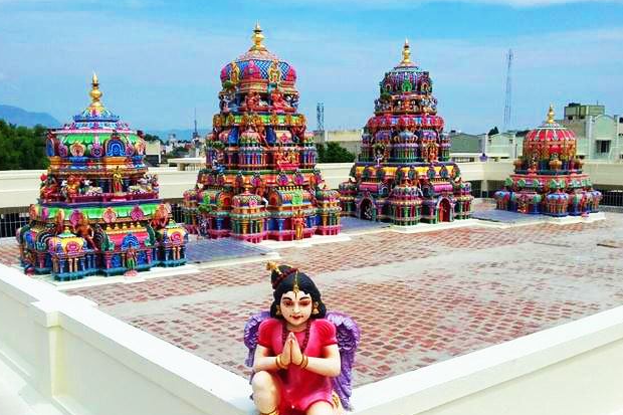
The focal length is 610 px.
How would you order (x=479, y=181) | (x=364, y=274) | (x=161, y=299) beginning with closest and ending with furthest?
(x=161, y=299), (x=364, y=274), (x=479, y=181)

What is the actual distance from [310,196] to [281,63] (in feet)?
14.4

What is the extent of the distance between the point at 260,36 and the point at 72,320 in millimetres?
13563

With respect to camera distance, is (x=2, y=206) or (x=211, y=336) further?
(x=2, y=206)

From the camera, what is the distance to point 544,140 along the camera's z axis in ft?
77.8

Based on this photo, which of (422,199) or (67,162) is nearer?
(67,162)

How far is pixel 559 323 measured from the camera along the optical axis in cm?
968

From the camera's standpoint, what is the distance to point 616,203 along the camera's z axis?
2803 centimetres

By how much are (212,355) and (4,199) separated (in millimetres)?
15517

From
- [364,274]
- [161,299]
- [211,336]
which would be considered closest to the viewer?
[211,336]

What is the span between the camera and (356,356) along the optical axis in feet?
26.9

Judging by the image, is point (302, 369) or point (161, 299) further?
point (161, 299)

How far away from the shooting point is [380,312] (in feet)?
34.2

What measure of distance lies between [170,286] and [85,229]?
7.29ft

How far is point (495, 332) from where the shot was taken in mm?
9215

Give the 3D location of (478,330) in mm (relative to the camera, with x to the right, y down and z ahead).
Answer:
(2544, 1864, 9318)

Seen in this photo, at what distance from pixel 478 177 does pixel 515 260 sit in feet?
58.8

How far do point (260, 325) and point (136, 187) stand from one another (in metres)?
9.41

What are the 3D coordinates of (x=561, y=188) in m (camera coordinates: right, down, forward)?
(9.45, -0.72, 23.14)

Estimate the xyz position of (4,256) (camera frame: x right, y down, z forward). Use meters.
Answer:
(-7.74, 1.24, 15.55)

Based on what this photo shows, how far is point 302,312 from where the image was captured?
4.60 meters

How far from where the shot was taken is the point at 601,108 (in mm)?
45625

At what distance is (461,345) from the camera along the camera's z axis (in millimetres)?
8635
